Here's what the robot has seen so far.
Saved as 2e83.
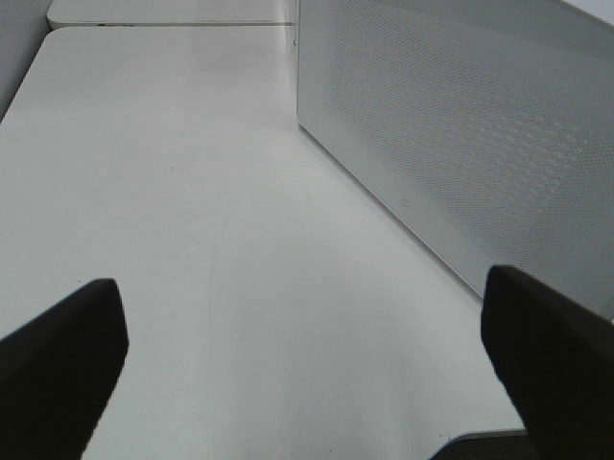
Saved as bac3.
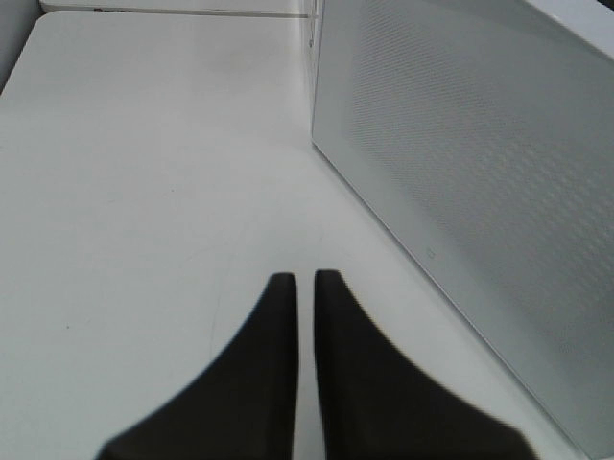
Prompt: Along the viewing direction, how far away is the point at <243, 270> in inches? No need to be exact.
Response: approximately 16 in

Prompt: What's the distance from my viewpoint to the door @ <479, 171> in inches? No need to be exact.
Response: approximately 12 in

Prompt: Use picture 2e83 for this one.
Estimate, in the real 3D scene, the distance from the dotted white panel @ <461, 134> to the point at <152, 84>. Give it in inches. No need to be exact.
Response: approximately 16 in

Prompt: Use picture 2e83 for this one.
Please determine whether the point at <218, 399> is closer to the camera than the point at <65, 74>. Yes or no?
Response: yes

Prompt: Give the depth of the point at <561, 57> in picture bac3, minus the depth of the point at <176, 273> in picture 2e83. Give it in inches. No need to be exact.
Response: -8 in

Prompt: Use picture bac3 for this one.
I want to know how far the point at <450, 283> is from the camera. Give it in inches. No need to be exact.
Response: approximately 15 in

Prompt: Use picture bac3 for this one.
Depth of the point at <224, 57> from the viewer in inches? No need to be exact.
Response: approximately 23 in

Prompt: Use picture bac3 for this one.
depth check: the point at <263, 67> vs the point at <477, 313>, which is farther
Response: the point at <263, 67>

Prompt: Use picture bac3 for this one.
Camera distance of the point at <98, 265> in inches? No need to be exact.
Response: approximately 16 in

